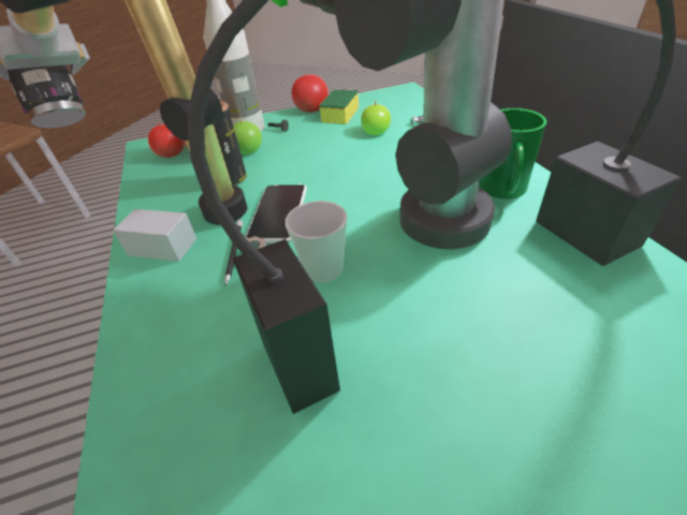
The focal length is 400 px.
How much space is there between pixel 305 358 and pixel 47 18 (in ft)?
1.694

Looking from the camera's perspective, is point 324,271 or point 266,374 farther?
point 324,271

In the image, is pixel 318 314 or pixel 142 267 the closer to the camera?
pixel 318 314

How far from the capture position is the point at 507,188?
579 mm

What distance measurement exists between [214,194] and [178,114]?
27.9 cm

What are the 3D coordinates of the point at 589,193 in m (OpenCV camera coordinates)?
(0.291, -0.075, 0.470)

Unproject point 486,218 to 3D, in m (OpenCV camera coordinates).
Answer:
(0.189, -0.052, 0.524)

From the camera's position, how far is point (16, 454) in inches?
45.23

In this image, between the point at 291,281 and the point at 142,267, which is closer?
the point at 291,281

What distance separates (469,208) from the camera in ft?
1.735

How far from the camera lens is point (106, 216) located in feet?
6.671

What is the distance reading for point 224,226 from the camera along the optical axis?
0.294m

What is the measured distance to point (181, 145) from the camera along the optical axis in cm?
78.3

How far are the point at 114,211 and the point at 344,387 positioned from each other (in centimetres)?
207.4

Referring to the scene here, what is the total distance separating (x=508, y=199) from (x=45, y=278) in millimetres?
1898

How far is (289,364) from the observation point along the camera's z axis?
328 mm

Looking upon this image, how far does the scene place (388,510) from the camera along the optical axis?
31.6cm

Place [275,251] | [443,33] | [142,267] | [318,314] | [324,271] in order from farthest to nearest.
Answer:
1. [142,267]
2. [324,271]
3. [443,33]
4. [275,251]
5. [318,314]

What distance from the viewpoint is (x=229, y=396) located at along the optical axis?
0.400 metres

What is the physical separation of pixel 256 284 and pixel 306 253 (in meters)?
0.151

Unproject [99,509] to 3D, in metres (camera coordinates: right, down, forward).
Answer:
(-0.204, 0.210, 0.332)

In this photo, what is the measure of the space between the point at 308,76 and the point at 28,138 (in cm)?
153.5

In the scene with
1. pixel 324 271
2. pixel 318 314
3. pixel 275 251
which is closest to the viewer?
pixel 318 314
